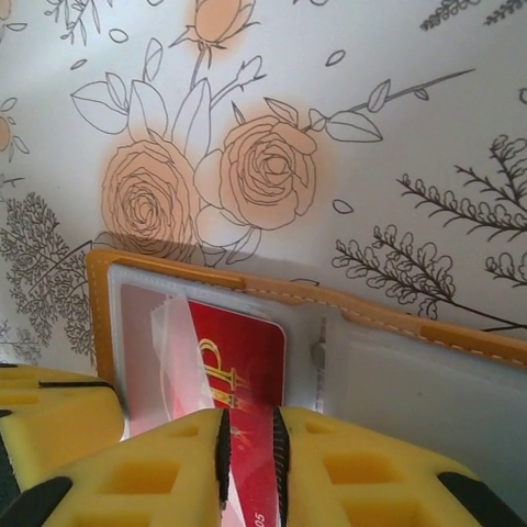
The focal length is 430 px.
<question>Down or up: in the picture, where is the red credit card @ (246, 351) compared with the card holder @ (166, 268)?</question>
<answer>down</answer>
<question>When the card holder @ (166, 268) is moved to the red credit card @ (246, 351), does it go right or left in the photo?</question>
<answer>right</answer>
<question>Would the fingertips undershoot the level of the card holder @ (166, 268) were the gripper moved 2 cm forward along its axis?</question>
<answer>Yes.</answer>
<question>Does the gripper undershoot the red credit card @ (246, 351) with its fingertips when it advances 2.5 cm in its pointing direction?</question>
<answer>No.</answer>
